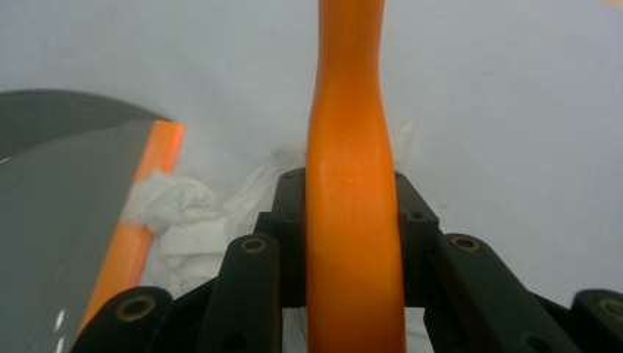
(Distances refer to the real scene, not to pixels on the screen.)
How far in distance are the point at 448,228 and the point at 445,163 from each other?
0.035m

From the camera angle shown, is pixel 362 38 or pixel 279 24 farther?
pixel 279 24

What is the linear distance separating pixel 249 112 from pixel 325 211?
0.413ft

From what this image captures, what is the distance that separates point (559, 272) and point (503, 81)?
0.107 meters

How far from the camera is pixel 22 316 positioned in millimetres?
154

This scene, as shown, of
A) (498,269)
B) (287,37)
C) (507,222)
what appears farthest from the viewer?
(287,37)

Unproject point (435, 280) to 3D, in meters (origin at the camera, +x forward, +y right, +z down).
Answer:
(0.073, 0.029, 0.024)

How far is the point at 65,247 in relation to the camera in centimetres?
16.6

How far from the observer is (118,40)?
8.75 inches

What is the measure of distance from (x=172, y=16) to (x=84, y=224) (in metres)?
0.152

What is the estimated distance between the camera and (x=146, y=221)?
15.9 cm

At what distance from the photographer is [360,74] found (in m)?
0.090

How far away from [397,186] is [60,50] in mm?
257

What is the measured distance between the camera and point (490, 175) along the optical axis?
0.534ft

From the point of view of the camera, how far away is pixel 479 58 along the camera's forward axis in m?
0.191

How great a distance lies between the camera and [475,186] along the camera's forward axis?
161 millimetres

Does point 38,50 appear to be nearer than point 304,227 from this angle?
No

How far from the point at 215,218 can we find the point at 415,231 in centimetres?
9.6

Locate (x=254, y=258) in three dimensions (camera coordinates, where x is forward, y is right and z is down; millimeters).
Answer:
(68, -12, 17)

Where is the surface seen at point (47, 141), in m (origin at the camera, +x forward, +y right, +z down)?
(0.193, -0.161, -0.021)

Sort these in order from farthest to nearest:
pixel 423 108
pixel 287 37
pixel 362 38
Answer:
pixel 287 37
pixel 423 108
pixel 362 38

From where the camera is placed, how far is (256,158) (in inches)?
6.96

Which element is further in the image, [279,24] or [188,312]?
[279,24]
